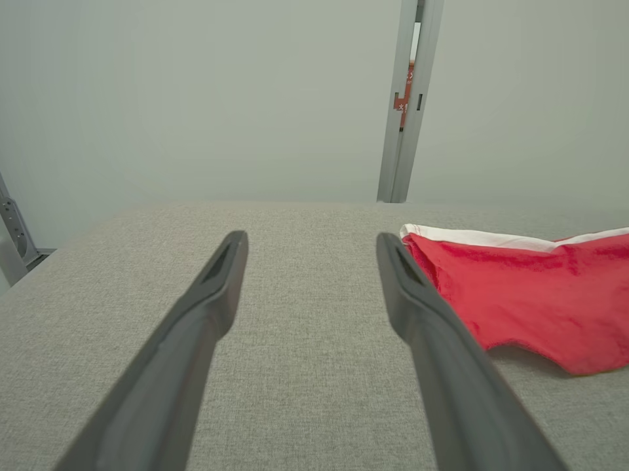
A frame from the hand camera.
Less than 50 centimetres from the camera: is that where the point at 594,316 is? -> Yes
What's the z-distance of the point at 477,325 from the camera (centimetres)? Digits only. -> 25.6
the point at 131,283 or the point at 393,57 nearer to camera -> point at 131,283
